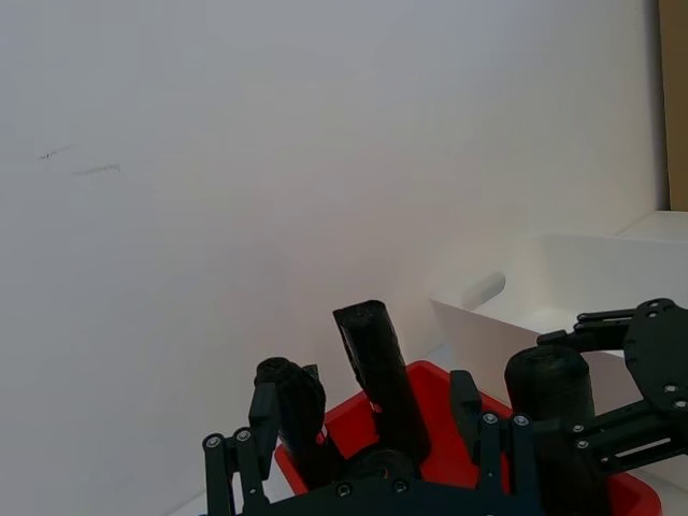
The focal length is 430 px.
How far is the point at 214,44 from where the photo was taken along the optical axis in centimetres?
41.3

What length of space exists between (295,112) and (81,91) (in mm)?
200

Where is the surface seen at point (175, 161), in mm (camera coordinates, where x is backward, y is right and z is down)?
(-410, -166, -88)

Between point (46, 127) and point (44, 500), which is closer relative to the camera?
point (46, 127)

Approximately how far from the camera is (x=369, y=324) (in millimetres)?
368

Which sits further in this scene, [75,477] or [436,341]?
[436,341]

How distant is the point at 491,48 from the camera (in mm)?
570

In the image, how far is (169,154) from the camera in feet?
1.336

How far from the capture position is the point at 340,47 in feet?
1.551

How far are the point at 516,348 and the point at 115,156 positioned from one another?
40.7 centimetres

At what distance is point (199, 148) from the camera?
41.9 centimetres

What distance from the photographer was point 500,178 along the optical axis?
610mm

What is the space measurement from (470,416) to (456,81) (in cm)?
49.4

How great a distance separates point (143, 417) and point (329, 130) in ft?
1.182

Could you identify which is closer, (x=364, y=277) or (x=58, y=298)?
(x=58, y=298)

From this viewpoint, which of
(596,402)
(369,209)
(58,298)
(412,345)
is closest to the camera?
(596,402)

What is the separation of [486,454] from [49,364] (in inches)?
15.61

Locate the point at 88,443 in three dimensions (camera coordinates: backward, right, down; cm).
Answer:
(-40.2, -24.6, 18.3)

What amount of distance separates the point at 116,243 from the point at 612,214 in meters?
0.776

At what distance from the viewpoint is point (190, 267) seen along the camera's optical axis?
16.88 inches

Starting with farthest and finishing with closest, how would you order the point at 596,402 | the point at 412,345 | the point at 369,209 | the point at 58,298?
the point at 412,345 → the point at 369,209 → the point at 58,298 → the point at 596,402

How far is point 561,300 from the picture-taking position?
1.806 feet

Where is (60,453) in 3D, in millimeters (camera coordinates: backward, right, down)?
(-391, -266, 188)
